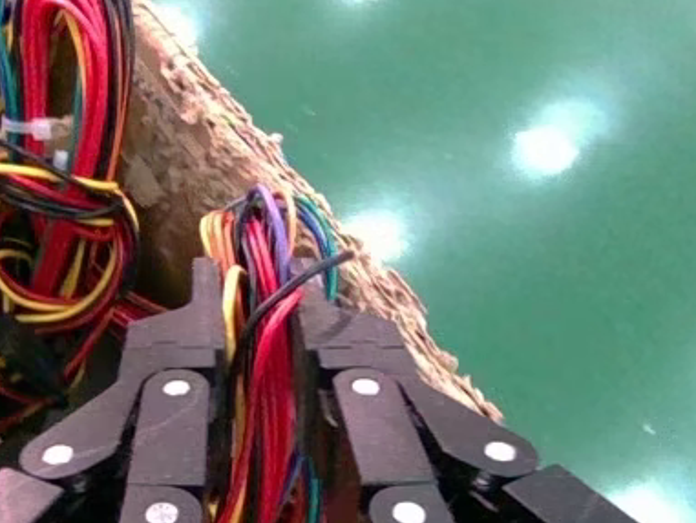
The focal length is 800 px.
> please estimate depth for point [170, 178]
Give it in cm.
22.5
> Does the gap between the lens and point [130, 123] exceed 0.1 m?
yep
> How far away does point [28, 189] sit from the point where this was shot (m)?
0.194
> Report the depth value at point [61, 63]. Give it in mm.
198
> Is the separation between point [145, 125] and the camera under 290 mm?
yep
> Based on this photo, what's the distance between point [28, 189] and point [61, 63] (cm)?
3.4
